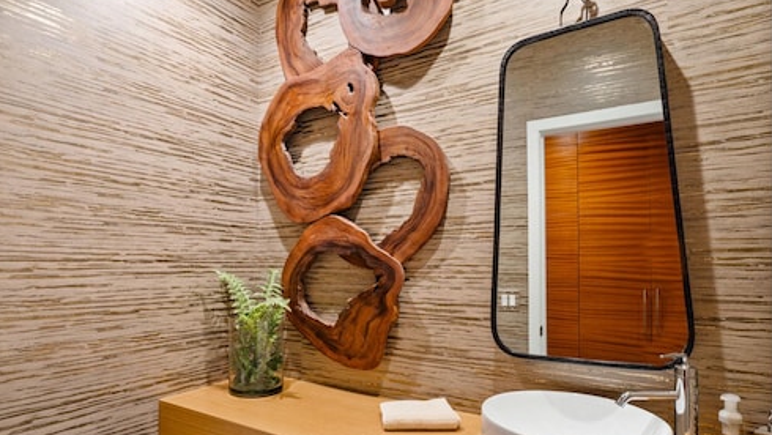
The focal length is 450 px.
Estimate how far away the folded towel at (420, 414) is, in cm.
135.4
